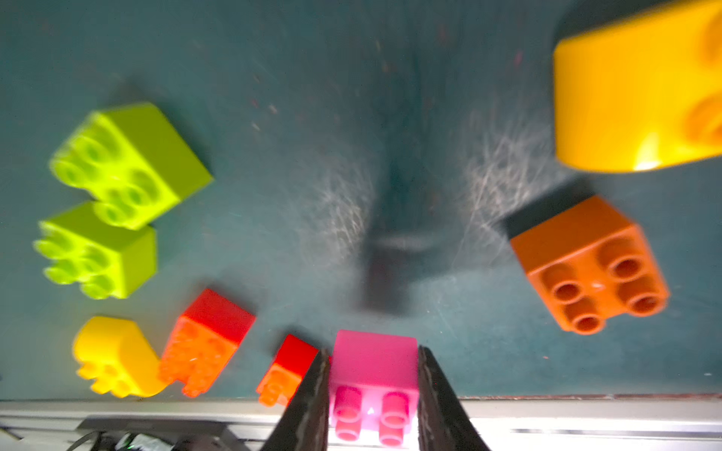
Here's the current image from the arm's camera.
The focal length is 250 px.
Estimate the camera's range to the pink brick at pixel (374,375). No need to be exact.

About 0.08 m.

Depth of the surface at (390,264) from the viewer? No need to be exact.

About 0.11 m.

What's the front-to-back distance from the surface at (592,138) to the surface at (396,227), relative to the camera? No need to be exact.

About 0.03 m.

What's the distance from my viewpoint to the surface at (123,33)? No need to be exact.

About 0.09 m.

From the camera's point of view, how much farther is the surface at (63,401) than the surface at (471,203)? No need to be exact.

About 0.17 m.

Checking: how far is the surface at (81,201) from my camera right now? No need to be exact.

About 0.13 m.

